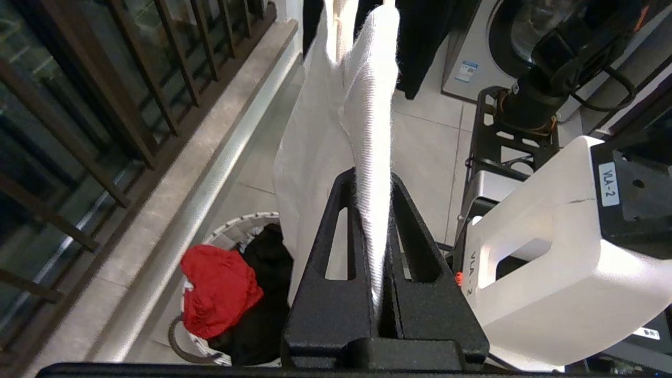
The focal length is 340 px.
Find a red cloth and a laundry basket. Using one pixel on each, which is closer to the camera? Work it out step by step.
Red cloth: at (227, 292), depth: about 76.3 cm
Laundry basket: at (234, 234), depth: about 90.2 cm
Comparison: 76.3 < 90.2
Answer: red cloth
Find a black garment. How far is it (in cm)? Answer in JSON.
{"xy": [250, 342], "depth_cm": 73.2}
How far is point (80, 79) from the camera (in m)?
0.695
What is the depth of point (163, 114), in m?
0.954
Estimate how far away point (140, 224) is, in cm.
91.1
